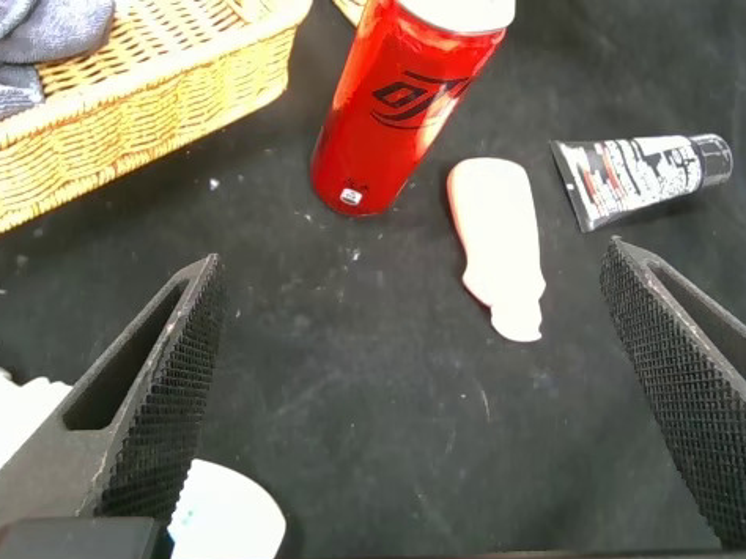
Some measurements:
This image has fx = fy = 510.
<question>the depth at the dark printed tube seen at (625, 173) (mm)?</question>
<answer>372 mm.</answer>
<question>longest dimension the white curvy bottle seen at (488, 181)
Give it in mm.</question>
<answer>116 mm.</answer>
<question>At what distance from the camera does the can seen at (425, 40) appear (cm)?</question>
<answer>19.1 cm.</answer>
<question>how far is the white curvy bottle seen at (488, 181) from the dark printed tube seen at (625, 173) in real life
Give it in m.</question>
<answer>0.126 m.</answer>
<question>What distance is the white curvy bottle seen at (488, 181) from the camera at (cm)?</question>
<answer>31.8 cm.</answer>
